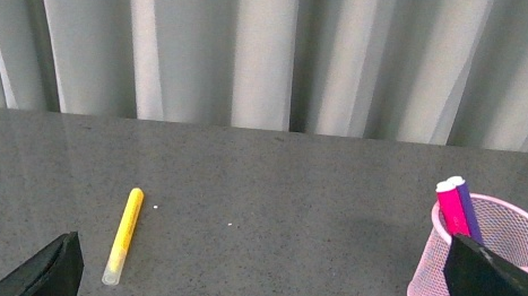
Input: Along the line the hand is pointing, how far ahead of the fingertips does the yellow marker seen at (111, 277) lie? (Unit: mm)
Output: 226 millimeters in the pointing direction.
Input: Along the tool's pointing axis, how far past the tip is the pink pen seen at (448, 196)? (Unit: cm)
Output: Close to 20 centimeters.
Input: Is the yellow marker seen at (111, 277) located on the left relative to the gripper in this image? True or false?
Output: True.
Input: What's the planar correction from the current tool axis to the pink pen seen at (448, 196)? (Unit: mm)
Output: The in-plane displacement from the gripper axis to the pink pen seen at (448, 196) amounts to 162 millimeters right and 122 millimeters down.
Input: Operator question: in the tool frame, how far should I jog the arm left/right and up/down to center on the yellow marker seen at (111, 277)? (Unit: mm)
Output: It's 106 millimeters left and 233 millimeters down in the gripper's frame.
